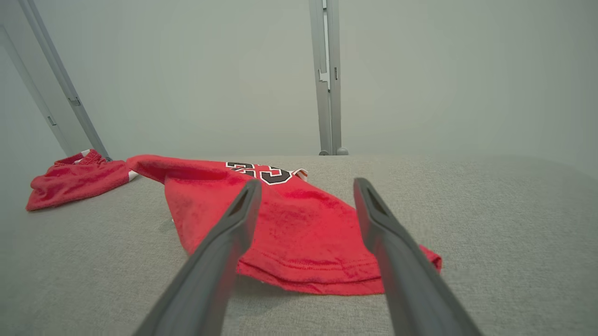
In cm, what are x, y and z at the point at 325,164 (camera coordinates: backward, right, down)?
(-42.6, 5.1, -0.6)

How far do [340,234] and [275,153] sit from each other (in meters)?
0.481

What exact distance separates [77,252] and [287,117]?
505mm

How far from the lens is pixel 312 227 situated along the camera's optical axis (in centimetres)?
26.0

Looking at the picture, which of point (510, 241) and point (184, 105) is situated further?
point (184, 105)

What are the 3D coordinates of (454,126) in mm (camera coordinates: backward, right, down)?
(-536, 367, -98)

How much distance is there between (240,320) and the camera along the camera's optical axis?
0.199 meters

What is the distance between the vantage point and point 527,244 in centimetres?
23.0

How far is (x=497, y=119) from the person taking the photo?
1.655 ft

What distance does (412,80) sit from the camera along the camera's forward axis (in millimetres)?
521

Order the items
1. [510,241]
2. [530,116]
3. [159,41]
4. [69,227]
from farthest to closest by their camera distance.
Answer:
[159,41] > [530,116] > [69,227] > [510,241]

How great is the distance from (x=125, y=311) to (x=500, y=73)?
0.728 m

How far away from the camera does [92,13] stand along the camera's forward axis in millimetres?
643

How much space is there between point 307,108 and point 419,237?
0.450 metres

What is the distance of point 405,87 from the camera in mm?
530

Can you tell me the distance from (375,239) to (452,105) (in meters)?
0.568

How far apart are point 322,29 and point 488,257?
529 mm

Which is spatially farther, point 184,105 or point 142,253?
point 184,105

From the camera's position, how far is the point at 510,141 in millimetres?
518

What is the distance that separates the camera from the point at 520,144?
1.689 feet

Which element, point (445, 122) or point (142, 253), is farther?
point (445, 122)

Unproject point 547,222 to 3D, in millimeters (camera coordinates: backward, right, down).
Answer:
(-252, 287, 64)

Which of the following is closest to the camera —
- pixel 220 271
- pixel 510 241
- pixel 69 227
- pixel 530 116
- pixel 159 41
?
pixel 220 271
